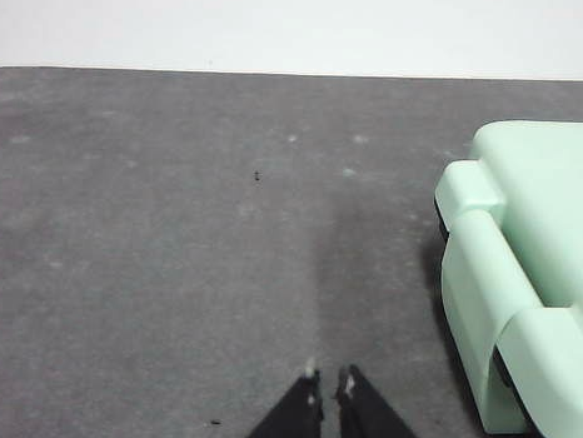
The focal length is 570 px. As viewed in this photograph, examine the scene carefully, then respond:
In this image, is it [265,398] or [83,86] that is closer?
[265,398]

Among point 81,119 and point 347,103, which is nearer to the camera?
point 81,119

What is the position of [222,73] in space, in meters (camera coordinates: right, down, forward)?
(-0.082, -0.173, 0.697)

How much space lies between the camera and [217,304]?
32.2cm

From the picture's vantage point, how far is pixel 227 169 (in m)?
0.471

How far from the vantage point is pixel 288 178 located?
45.9 centimetres

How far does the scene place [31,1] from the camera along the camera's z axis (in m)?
0.657

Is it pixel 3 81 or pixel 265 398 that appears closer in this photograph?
pixel 265 398

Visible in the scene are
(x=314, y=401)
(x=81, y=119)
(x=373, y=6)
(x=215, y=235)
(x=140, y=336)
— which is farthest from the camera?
(x=373, y=6)

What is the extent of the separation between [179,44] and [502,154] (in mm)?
484

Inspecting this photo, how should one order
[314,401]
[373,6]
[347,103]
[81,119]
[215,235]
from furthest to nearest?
[373,6] → [347,103] → [81,119] → [215,235] → [314,401]

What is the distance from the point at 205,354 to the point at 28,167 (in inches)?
10.50

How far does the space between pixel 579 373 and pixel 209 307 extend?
0.202m

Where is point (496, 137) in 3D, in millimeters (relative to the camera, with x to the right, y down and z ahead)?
(114, -46, 312)

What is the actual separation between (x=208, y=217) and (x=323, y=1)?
0.364 m

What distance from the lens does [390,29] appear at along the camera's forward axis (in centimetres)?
67.3

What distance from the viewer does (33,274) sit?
345 mm

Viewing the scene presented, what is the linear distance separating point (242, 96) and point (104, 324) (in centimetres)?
37.1

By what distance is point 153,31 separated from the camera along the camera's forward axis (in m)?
0.674

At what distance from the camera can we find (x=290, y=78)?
27.11 inches

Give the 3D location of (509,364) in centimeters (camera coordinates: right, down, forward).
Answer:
(7.8, 5.2, 19.7)

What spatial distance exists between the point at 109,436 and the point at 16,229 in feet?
0.637

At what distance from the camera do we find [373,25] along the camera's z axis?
2.199 ft
